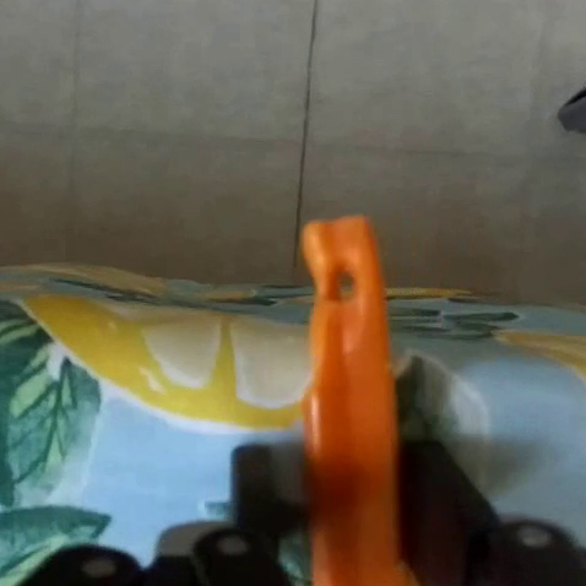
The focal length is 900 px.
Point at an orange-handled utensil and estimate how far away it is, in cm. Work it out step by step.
Pixel: (348, 405)
Edges: (308, 461), (396, 455)
Apparent size = √((396 - 308)² + (461 - 455)²) = 88 px
Physical size ≈ 1.6 cm
Depth = focal length × physical size / apparent size = 900 × 1.6 / 88 = 16.4 cm
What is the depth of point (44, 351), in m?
0.172
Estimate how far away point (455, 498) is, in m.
0.146
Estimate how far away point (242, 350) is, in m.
0.176
